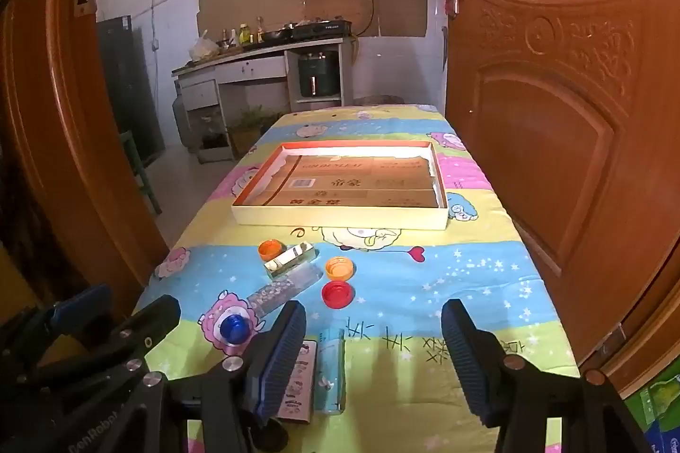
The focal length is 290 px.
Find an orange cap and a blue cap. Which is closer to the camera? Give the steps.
Orange cap: pixel (340, 268), depth ≈ 32.4 cm
Blue cap: pixel (235, 328), depth ≈ 25.4 cm
Depths: 25.4 < 32.4
Answer: blue cap
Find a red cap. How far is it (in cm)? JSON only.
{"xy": [337, 293], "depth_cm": 29.6}
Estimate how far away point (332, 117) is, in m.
0.792
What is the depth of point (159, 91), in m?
1.949
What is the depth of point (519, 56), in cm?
54.1
